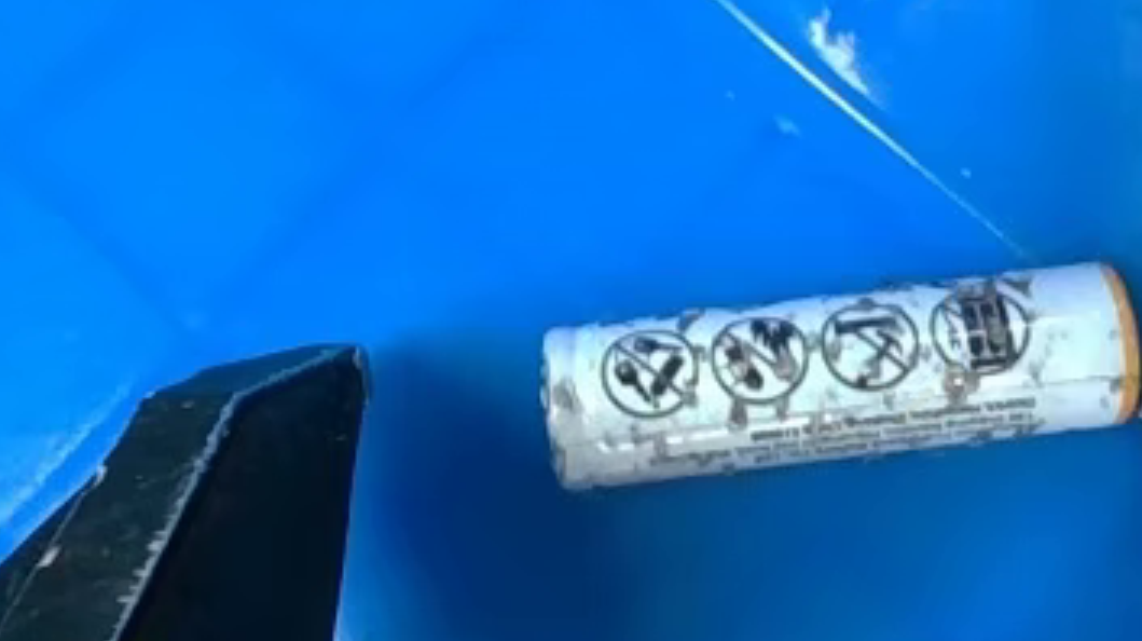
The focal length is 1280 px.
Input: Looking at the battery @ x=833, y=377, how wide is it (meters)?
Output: 0.012 meters
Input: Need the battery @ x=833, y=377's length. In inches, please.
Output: 1.8 inches
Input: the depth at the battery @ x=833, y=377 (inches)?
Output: 3.8 inches
